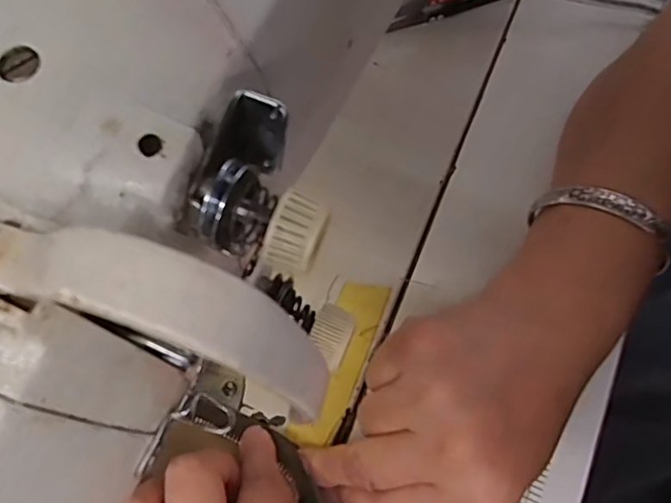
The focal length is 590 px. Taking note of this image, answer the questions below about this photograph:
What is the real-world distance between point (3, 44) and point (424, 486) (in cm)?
20.8

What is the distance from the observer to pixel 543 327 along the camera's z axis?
254 mm

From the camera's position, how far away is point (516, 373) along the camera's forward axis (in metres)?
0.241

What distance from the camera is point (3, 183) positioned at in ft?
0.312

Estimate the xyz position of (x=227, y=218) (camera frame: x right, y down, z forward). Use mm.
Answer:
(-20, -6, 107)

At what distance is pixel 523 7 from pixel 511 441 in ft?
0.871

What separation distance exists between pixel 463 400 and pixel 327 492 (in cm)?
9.0

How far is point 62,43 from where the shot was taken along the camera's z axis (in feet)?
0.342

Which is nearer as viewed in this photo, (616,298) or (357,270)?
(616,298)

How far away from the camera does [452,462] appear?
0.732 feet

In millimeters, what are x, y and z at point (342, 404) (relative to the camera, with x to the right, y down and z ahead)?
(3, 77, 304)

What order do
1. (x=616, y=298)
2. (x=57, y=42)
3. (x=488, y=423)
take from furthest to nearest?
1. (x=616, y=298)
2. (x=488, y=423)
3. (x=57, y=42)

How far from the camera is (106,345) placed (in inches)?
4.25

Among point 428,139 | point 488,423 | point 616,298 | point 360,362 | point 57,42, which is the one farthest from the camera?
point 428,139

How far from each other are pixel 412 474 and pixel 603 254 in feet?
0.413

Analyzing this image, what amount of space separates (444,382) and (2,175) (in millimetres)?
177

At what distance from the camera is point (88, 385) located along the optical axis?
10.7 centimetres

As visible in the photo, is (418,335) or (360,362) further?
(360,362)

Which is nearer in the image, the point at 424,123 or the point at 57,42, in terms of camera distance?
the point at 57,42

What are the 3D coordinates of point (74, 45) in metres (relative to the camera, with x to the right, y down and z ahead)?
(-0.048, -0.038, 0.105)

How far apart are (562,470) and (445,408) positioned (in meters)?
0.103

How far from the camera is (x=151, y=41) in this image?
0.353ft

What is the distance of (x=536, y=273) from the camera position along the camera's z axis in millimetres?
273
